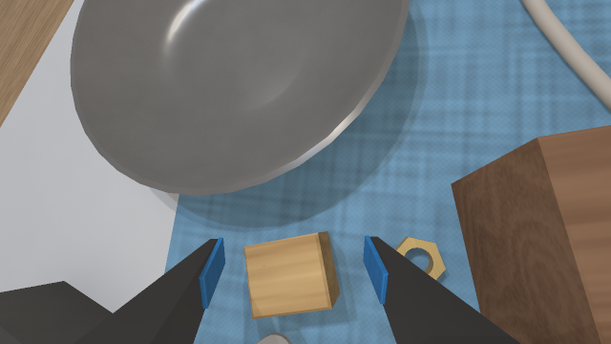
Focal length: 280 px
- How far sideways must you move the gripper to be aligned with the nut? Answer in cm. Roughly is fine.
- About 6 cm right.
- From where this photo was taken, how far away is the nut? Answer in cm. Roughly is fine.
- Maybe 12 cm.
- What translation of the gripper, in its own frame, lands the fingertips on the bowl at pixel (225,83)? Answer in cm. Roughly is fine.
- Move the gripper 4 cm left, 7 cm up and 7 cm forward.
